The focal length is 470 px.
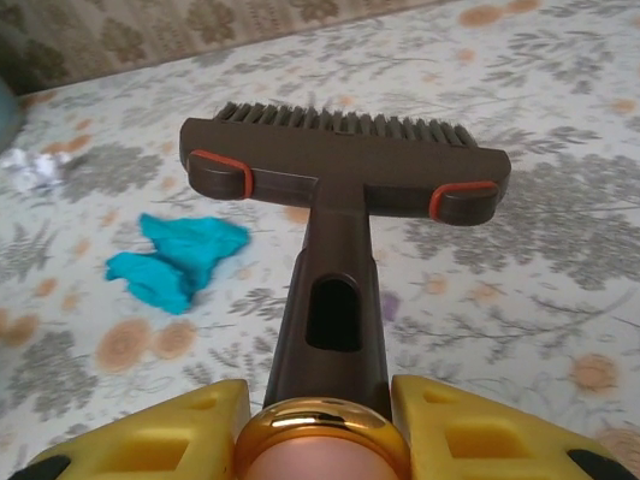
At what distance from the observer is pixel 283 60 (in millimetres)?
513

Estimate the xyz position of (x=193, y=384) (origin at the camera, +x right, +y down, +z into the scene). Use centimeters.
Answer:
(-8.0, 9.0, 29.6)

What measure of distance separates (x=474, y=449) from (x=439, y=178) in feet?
0.41

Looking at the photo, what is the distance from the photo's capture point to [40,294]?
0.39 m

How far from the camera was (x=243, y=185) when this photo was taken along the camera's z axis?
18.0 centimetres

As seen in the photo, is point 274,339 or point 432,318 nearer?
point 432,318

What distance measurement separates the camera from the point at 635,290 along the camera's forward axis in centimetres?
25.3

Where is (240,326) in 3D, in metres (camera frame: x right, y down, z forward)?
(-0.053, 0.057, 0.312)

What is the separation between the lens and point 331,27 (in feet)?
1.73

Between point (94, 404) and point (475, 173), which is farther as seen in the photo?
point (94, 404)

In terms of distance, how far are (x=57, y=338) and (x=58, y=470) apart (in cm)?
33.7

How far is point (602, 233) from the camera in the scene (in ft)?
0.91

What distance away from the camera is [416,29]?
1.553ft

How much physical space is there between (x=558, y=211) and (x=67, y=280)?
14.88 inches

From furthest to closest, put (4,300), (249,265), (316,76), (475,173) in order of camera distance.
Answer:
(316,76), (4,300), (249,265), (475,173)

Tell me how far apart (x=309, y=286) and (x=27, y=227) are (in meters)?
0.45

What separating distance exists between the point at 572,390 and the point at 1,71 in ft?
2.78

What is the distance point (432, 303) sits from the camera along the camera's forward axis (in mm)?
282

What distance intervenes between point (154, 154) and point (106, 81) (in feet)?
0.76

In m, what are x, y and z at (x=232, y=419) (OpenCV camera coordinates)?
(-0.014, 0.029, 0.077)

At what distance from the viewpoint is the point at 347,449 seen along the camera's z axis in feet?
0.23

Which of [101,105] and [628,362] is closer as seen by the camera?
[628,362]

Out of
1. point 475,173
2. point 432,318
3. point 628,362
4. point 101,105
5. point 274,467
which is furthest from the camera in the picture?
point 101,105
